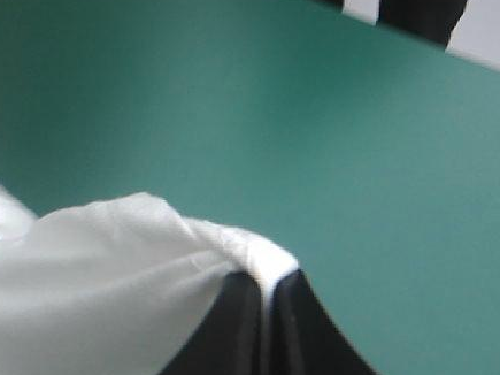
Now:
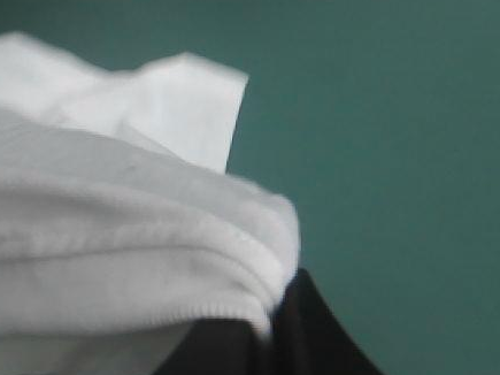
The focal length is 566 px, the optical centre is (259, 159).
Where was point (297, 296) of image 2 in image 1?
on the gripper
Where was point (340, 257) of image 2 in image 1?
[353, 329]
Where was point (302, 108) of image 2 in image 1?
[327, 221]
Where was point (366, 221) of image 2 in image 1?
[372, 305]
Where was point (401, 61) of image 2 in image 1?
[399, 194]
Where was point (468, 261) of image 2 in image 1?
[452, 343]
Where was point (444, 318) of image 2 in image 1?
out of view
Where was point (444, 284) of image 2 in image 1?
[433, 359]
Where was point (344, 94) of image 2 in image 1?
[357, 214]
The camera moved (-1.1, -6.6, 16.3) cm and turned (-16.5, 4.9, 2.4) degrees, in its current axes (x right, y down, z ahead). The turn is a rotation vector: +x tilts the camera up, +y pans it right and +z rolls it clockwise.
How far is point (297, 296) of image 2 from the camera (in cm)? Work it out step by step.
In image 1: it moves with the camera, so can't triangulate
Depth by eye ≈ 10.4 cm
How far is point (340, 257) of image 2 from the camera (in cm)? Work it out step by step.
In image 1: (353, 329)
Lens distortion: small
With the camera's turn undone = (353, 329) rotated by (16.5, -4.9, -2.4) degrees = (304, 157)
Parallax in y = 157 − 257 = -100 px
Pixels from centre = 157 − 159 = -2 px
Depth = (focal length × move down − pixels from centre × move ahead) ÷ parallax = (566 × (-6.6) − (-2) × 16.3) ÷ (-100) = (-3735.6 − (-32.6)) ÷ (-100) = -3703 ÷ (-100) = 37.0 cm
